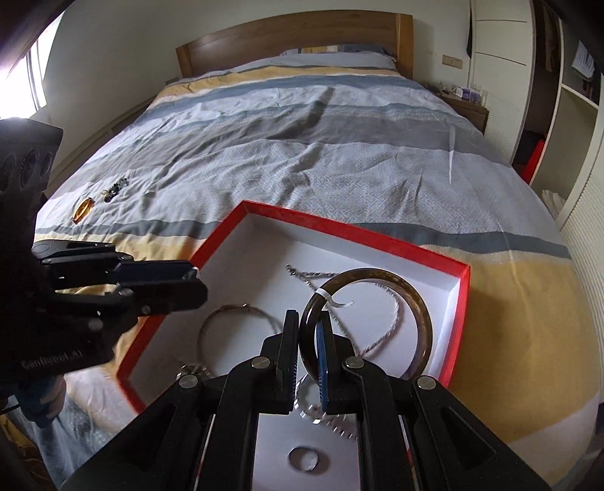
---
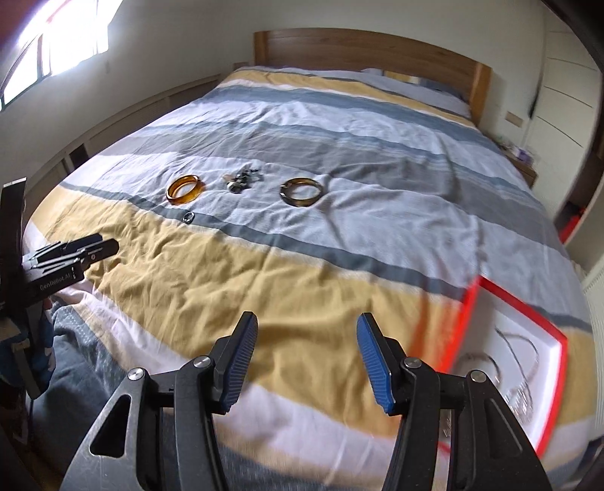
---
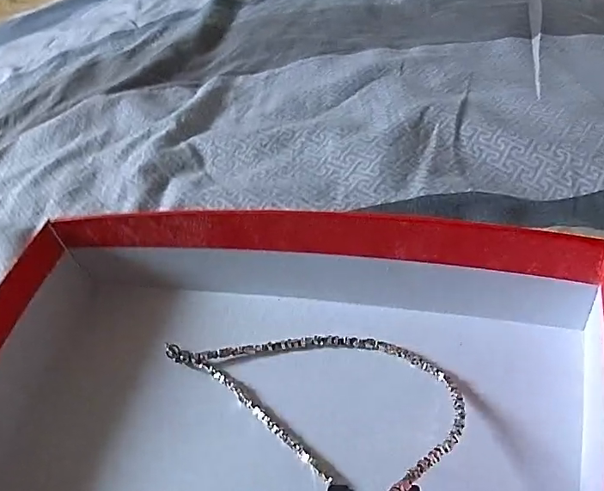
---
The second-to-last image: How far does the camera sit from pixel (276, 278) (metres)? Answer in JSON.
{"result_m": 0.278}

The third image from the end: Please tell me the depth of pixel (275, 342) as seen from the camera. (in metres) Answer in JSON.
{"result_m": 0.096}

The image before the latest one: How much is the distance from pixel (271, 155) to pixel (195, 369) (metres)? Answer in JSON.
{"result_m": 0.485}

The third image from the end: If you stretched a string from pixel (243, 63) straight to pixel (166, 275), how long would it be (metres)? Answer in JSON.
{"result_m": 1.921}

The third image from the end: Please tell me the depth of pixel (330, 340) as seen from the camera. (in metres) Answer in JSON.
{"result_m": 0.095}

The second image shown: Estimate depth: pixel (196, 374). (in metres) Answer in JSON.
{"result_m": 0.066}

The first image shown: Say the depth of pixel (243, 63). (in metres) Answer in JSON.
{"result_m": 1.266}

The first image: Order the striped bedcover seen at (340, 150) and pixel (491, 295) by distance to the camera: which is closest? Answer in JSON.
{"result": "pixel (491, 295)"}

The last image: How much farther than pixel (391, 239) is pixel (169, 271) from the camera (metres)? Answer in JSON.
{"result_m": 0.040}

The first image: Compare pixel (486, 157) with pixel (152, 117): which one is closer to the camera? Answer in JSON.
{"result": "pixel (486, 157)"}

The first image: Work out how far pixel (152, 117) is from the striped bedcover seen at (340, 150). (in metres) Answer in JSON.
{"result_m": 1.277}

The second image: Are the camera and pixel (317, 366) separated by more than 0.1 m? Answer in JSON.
{"result": true}

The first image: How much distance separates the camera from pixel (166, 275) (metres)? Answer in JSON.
{"result_m": 0.125}

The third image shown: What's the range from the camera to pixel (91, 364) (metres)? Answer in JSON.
{"result_m": 0.188}

